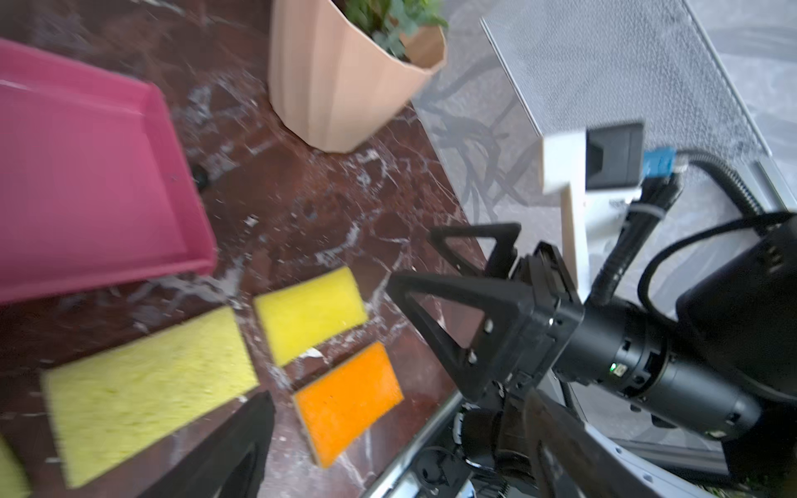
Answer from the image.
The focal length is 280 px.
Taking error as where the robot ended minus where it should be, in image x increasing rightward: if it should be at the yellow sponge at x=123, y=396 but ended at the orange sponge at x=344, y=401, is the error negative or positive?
positive
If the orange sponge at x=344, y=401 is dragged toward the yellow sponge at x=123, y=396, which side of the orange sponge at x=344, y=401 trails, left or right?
right
